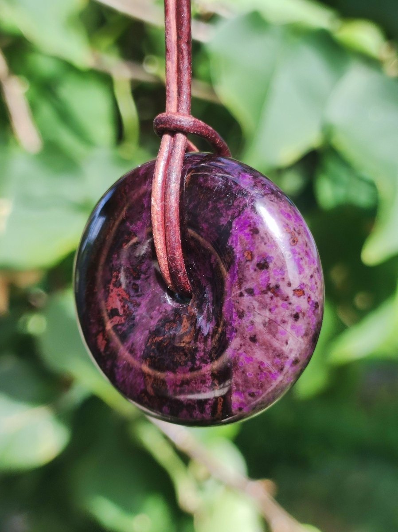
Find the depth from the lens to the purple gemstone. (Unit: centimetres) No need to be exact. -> around 13 cm
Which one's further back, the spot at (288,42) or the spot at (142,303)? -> the spot at (288,42)
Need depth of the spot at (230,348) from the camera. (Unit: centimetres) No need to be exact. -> around 13 cm
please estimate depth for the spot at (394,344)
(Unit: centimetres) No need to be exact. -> around 18 cm
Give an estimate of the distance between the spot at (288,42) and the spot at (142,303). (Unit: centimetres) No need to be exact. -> around 9 cm
